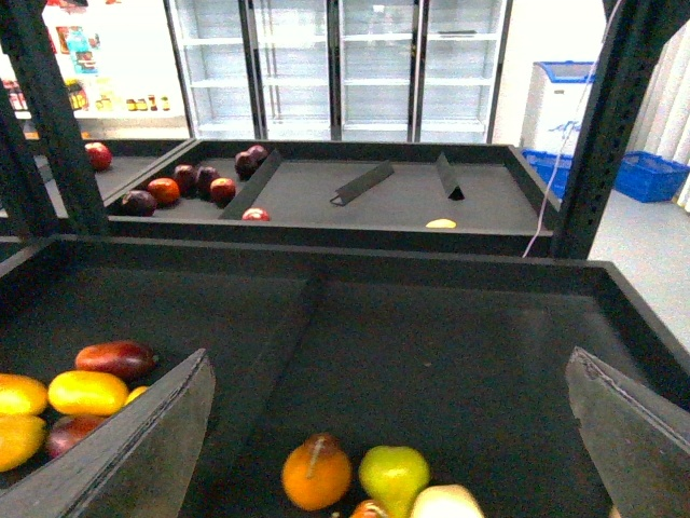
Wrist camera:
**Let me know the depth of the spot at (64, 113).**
88.5 centimeters, roughly.

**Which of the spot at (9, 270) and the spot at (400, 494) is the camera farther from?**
The spot at (9, 270), by depth.

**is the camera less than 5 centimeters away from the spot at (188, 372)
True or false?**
False

